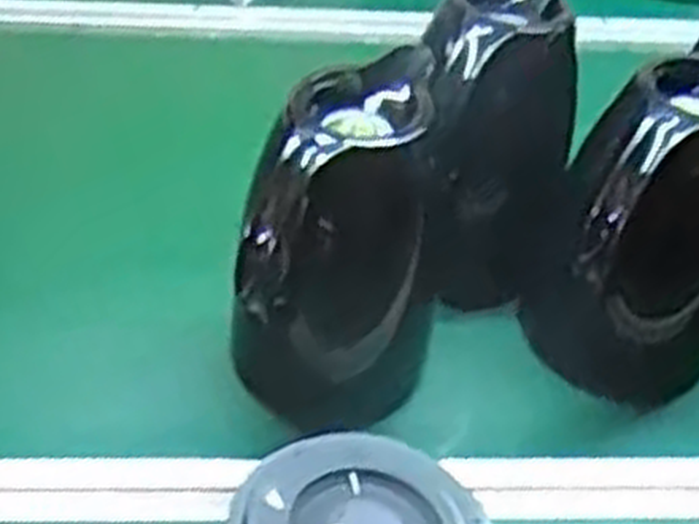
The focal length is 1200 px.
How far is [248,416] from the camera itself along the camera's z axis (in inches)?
29.59

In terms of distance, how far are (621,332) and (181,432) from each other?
0.952ft

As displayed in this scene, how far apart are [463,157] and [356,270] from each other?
0.417 ft

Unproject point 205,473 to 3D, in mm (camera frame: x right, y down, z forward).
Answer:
(-84, 124, 696)

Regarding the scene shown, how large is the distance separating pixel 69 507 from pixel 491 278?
1.129ft

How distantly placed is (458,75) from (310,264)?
14.6 cm

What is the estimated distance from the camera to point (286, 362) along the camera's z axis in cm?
75.0

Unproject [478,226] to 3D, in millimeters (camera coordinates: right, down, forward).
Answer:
(89, -25, 846)

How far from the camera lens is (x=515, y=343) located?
809 mm

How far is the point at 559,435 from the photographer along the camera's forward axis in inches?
31.05

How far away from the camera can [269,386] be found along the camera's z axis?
755 millimetres

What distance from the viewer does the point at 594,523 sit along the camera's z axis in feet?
2.363

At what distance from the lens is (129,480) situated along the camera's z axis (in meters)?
0.687

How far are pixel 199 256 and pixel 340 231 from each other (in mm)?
147

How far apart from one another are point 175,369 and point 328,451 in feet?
0.730

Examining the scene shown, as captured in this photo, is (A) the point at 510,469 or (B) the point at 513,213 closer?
(A) the point at 510,469

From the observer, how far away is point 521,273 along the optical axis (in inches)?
33.71

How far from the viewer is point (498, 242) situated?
0.851 meters

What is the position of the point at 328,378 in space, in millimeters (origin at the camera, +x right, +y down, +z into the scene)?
(-14, 74, 762)

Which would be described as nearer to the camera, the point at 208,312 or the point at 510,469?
the point at 510,469
